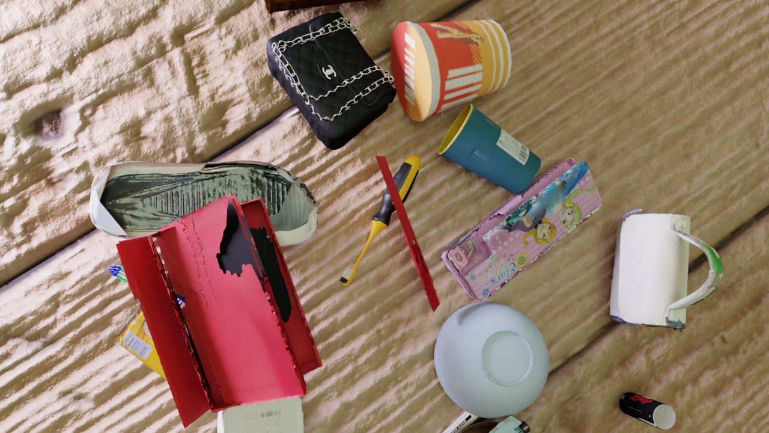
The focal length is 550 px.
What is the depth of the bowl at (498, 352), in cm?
69.6
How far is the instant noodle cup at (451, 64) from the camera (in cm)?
72.1
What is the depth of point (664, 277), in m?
0.657
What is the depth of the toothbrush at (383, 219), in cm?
73.0
